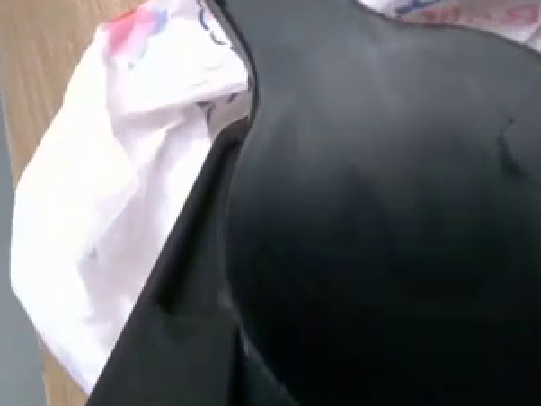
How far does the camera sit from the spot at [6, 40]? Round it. Looks like 39 cm.
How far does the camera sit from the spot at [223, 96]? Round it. Looks like 26 cm.
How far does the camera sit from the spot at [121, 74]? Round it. Looks like 24 cm.
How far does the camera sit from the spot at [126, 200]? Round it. Looks like 21 cm.
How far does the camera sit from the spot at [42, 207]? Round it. Looks like 20 cm.
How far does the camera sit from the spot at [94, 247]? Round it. Looks like 19 cm.
